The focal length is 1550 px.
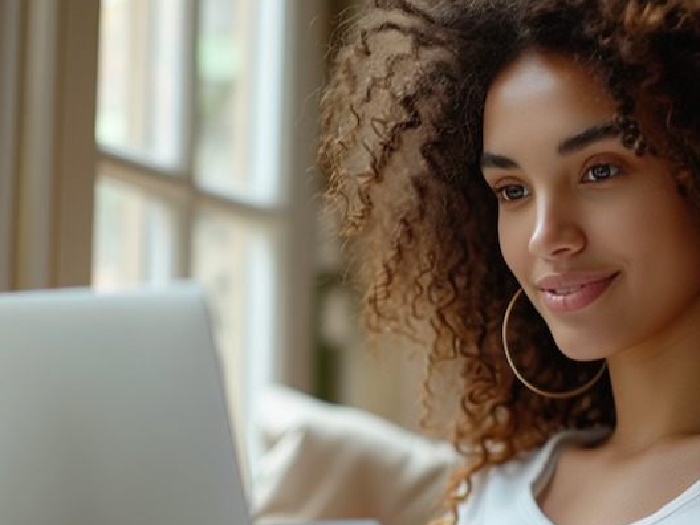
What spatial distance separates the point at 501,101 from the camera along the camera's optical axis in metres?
1.37

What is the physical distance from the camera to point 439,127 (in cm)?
152

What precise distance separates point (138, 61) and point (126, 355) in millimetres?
1151

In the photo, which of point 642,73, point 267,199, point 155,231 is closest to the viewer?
point 642,73

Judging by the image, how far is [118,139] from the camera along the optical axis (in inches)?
81.4

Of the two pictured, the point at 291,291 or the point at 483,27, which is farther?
the point at 291,291

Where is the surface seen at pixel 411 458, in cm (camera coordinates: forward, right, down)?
(206, 8, 26)

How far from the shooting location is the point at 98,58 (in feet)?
5.97

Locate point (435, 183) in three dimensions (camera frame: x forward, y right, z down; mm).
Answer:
(1564, 87, -80)

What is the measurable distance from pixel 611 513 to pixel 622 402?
15 cm

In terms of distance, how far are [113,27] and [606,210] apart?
0.96 meters

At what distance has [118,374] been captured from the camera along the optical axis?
3.39 ft

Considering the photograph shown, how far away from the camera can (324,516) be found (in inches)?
77.3

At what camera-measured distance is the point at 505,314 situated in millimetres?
1567

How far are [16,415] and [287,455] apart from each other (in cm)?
100

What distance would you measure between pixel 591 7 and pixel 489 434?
514mm

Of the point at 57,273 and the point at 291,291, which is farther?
the point at 291,291

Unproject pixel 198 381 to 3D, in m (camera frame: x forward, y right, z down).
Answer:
(1.05, -0.10, 0.08)

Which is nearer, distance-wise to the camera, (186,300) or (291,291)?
(186,300)

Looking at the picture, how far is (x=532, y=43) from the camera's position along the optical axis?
1361mm

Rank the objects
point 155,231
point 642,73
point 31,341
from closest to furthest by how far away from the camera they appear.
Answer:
point 31,341 < point 642,73 < point 155,231

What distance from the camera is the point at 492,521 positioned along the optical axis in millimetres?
1515

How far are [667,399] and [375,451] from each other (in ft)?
2.23
